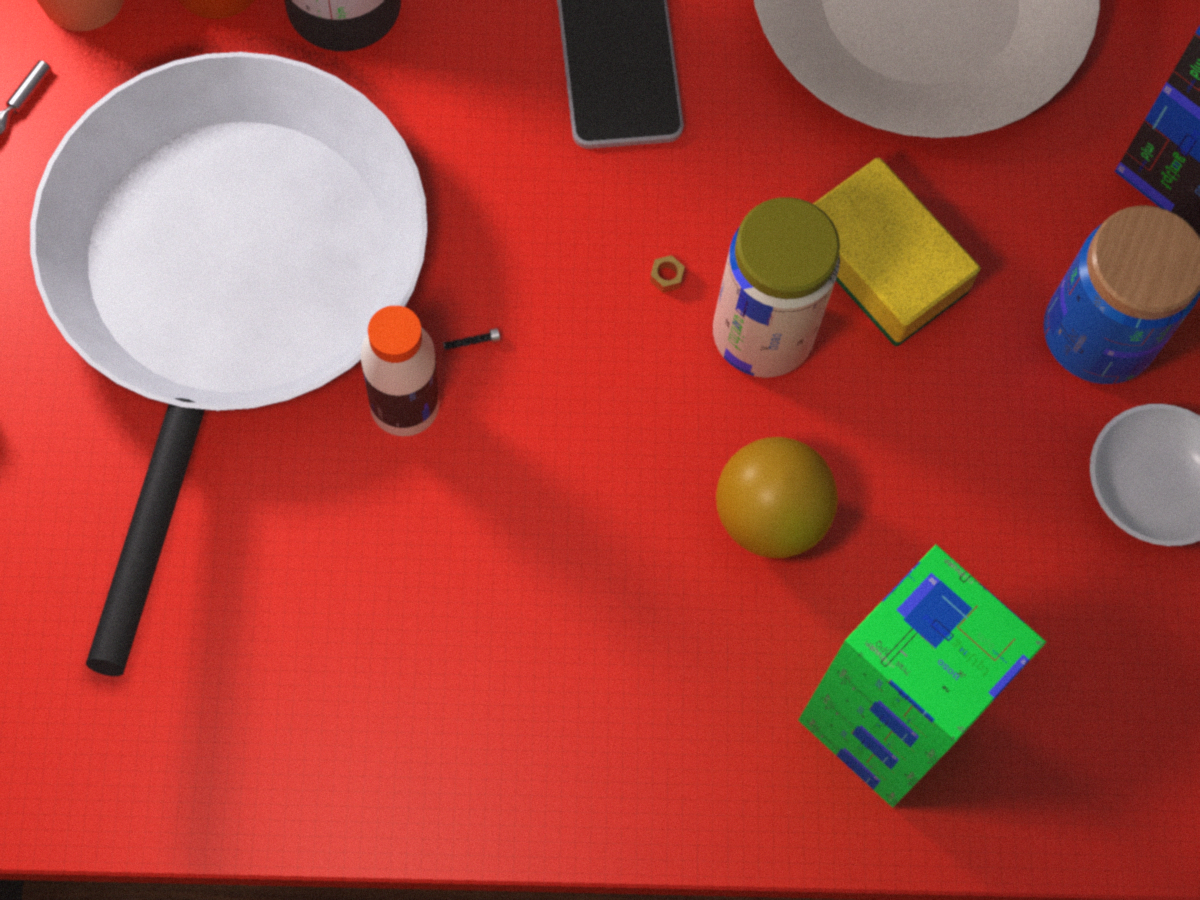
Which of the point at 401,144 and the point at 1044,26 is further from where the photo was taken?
the point at 1044,26

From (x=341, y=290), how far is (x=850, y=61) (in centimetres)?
36.6

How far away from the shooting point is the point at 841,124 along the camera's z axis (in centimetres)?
137.7

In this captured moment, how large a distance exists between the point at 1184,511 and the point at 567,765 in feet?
1.338

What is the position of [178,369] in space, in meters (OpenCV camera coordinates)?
(-0.259, -0.049, 1.299)

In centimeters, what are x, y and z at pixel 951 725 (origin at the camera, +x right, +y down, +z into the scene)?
(17.5, 13.7, 105.2)

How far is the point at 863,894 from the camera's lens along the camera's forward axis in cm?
121.9

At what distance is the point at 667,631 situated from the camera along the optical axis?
1260mm

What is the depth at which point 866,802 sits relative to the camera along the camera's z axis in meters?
1.230

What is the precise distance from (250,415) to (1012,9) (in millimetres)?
569

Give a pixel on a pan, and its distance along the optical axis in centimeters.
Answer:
(219,257), 132.5 centimeters

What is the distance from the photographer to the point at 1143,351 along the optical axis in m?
1.269

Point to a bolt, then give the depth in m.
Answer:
(474, 339), 1.310 m

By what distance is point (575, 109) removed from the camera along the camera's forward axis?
4.477 feet

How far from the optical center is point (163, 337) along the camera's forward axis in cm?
130.6

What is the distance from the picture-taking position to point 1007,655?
106.5cm

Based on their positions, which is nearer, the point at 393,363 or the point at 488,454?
the point at 393,363

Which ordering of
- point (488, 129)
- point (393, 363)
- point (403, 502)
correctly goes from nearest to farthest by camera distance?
point (393, 363) → point (403, 502) → point (488, 129)

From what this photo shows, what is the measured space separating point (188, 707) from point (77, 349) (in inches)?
8.76
